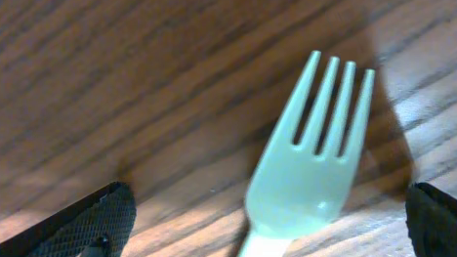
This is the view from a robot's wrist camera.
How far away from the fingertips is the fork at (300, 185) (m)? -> 0.013
